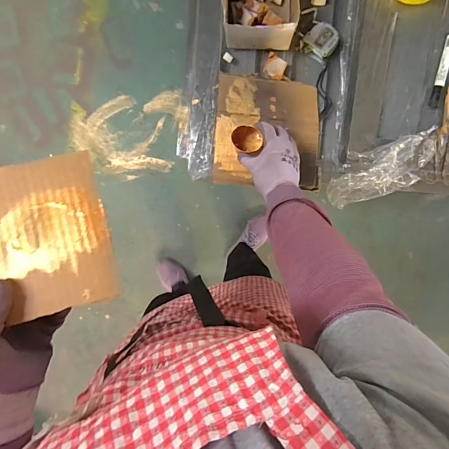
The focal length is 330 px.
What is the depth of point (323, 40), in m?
0.653
